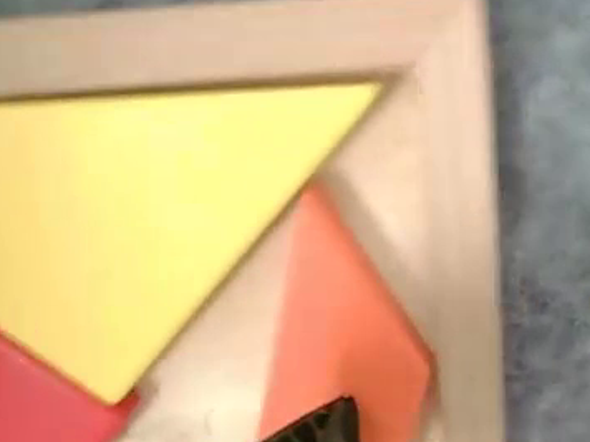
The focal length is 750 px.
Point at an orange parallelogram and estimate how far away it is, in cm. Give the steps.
Pixel: (348, 346)
Edge pixels: (267, 376), (426, 402)
Size in the image = sqrt((426 - 267)^2 + (402 - 376)^2) = 161 px
Actual size ≈ 2.8 cm
Distance from the camera = focal length * actual size / size in the image = 750 * 2.8 / 161 = 13.0 cm
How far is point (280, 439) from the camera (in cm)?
11.1
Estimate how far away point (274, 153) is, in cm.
11.3
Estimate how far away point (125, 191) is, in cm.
11.6
